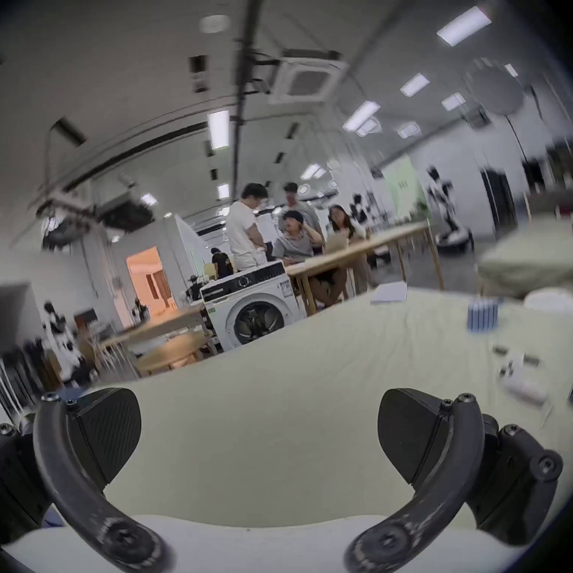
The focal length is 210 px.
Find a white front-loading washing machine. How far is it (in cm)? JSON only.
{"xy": [252, 303], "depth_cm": 137.9}
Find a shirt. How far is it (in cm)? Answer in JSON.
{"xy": [240, 219], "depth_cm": 194.3}
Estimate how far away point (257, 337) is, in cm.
144.3
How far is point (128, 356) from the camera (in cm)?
155.1
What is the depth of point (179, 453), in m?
0.345
